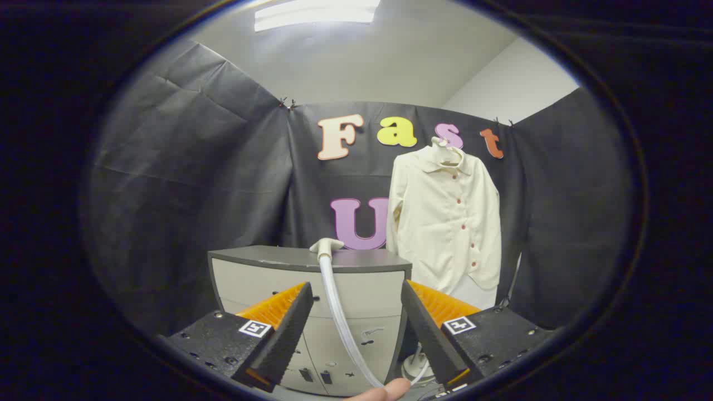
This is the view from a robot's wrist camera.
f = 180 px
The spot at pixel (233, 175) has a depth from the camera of 59.3cm.
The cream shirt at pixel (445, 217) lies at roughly 52.8cm from the camera.
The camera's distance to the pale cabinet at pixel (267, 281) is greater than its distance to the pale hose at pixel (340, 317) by 7.8cm.
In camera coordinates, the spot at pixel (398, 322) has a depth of 34.1cm.
